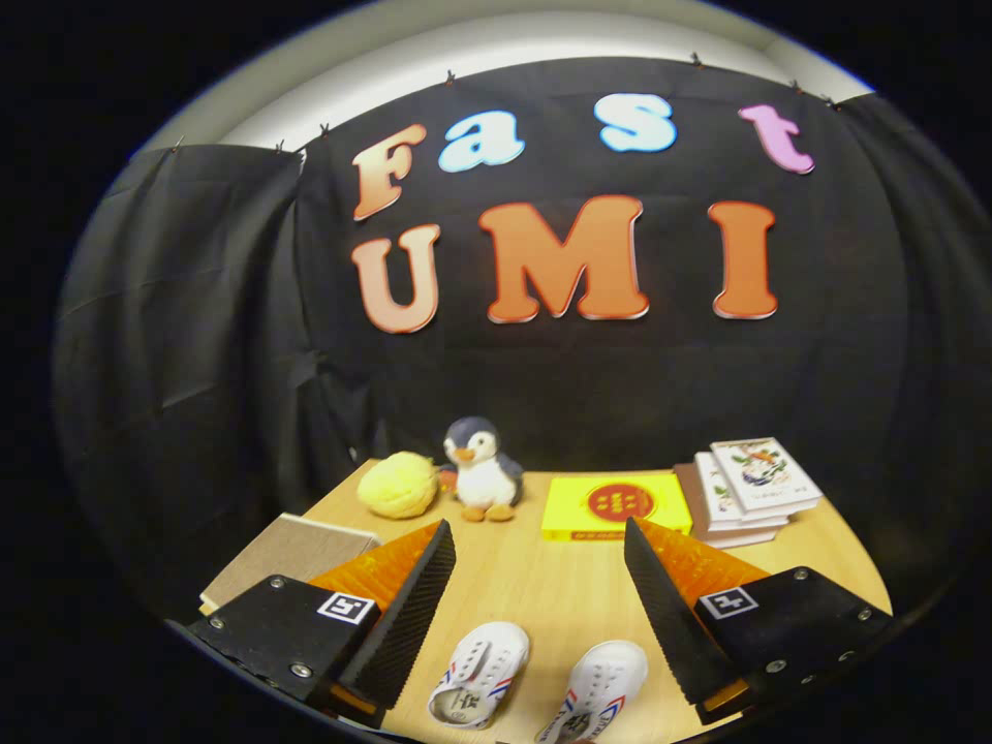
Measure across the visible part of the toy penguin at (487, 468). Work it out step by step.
Physical span ≈ 12.0 cm
Opposite edges: (456, 476), (516, 461)
Apparent span = √((516 − 456)² + (476 − 461)²) = 62 px
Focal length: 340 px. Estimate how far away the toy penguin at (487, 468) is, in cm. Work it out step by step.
Distance from the camera = focal length × physical span ÷ apparent span = 340 × 12.0 ÷ 62 = 65.8 cm
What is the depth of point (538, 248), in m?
0.709
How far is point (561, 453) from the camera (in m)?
0.860
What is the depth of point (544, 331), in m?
0.771
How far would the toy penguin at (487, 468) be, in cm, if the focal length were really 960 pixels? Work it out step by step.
Distance from the camera = focal length × physical span ÷ apparent span = 960 × 12.0 ÷ 62 = 185.8 cm
